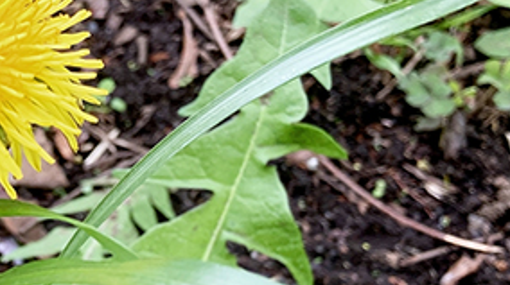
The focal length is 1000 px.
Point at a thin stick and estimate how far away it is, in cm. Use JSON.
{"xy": [401, 215], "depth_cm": 21.8}
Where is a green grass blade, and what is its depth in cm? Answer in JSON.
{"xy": [307, 61], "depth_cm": 12.4}
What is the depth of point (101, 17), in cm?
24.8
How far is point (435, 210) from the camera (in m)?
0.218
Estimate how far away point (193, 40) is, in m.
0.245
